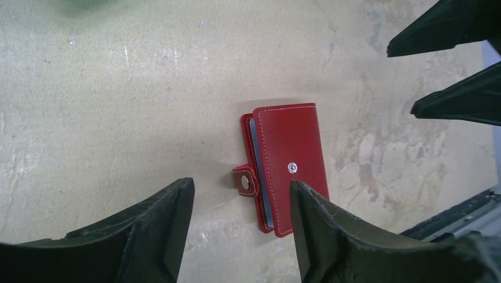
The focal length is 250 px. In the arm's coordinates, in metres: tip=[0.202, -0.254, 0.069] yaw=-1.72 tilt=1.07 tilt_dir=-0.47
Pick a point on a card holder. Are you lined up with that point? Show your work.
Card holder: at (280, 132)
Going straight down, the gripper lands at: (206, 183)
Offset right in the picture ≈ 0.051 m
Offset up in the picture ≈ 0.041 m
Picture right, in the arm's axes = (cos(yaw), sin(yaw)) = (cos(-1.72), sin(-1.72)) = (-0.149, -0.989)
Picture up, in the arm's axes = (-sin(yaw), cos(yaw)) = (0.989, -0.149)
Move = offset right · picture right + offset up · picture up = 0.051 · (-0.149, -0.989) + 0.041 · (0.989, -0.149) = (0.033, -0.057) m
Goal = tip + move = (0.202, -0.254) + (0.033, -0.057) = (0.235, -0.311) m
Length of the move = √(0.033² + (-0.057)²) = 0.066 m
Lined up (within 0.02 m)? 0.066 ≥ 0.02, so no
